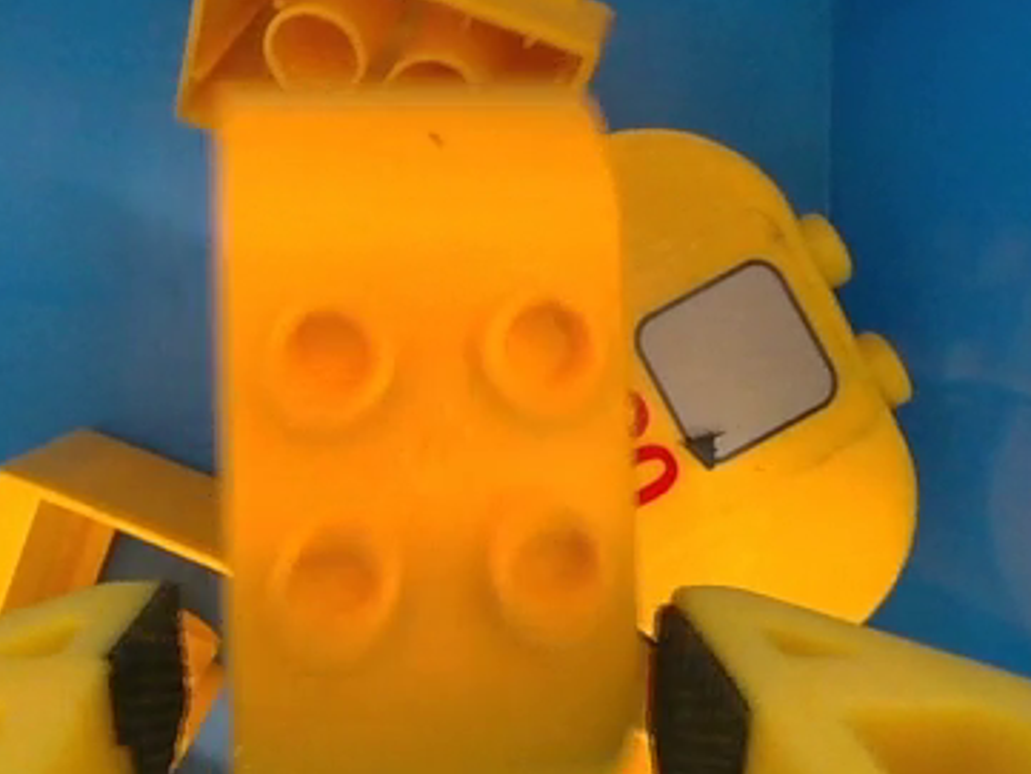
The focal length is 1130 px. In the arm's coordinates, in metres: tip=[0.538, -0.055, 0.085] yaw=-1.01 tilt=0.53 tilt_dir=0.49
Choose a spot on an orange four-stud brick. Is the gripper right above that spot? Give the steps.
Orange four-stud brick: pixel (418, 449)
Going straight down, the gripper lands at: (417, 638)
Gap right in the image ≈ 0.000 m
Gap up in the image ≈ 0.017 m
Image right, in the arm's axes = (cos(yaw), sin(yaw)) = (cos(-1.01), sin(-1.01)) = (0.532, -0.847)
Image up, in the arm's axes = (-sin(yaw), cos(yaw)) = (0.847, 0.532)
Move = gap right × image right + gap up × image up = 0.000 × (0.532, -0.847) + 0.017 × (0.847, 0.532) = (0.014, 0.009) m
Target = tip + move = (0.538, -0.055) + (0.014, 0.009) = (0.552, -0.046) m
Length of the move = √(0.014² + 0.009²) = 0.017 m
Lined up (within 0.02 m)? 0.017 < 0.02, so yes
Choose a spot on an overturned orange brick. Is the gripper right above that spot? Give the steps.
Overturned orange brick: pixel (375, 7)
Going straight down, the gripper lands at: (417, 638)
Gap right in the image ≈ -0.003 m
Gap up in the image ≈ 0.063 m
Image right, in the arm's axes = (cos(yaw), sin(yaw)) = (cos(-1.01), sin(-1.01)) = (0.532, -0.847)
Image up, in the arm's axes = (-sin(yaw), cos(yaw)) = (0.847, 0.532)
Move = gap right × image right + gap up × image up = -0.003 × (0.532, -0.847) + 0.063 × (0.847, 0.532) = (0.052, 0.036) m
Target = tip + move = (0.538, -0.055) + (0.052, 0.036) = (0.590, -0.019) m
Length of the move = √(0.052² + 0.036²) = 0.063 m
Lined up (within 0.02 m)? 0.063 ≥ 0.02, so no
